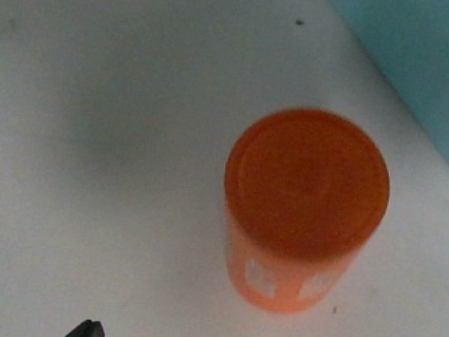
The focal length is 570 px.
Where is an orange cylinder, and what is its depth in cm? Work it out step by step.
Location: (304, 175)
Edges: (227, 210), (385, 210)
Size in pixels = 385 − 227 = 158 px
True size ≈ 4.3 cm
Distance = focal length × true size / size in pixels = 570 × 4.3 / 158 = 15.5 cm
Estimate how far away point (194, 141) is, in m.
0.251
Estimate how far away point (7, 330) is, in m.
0.213
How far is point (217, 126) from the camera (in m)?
0.254
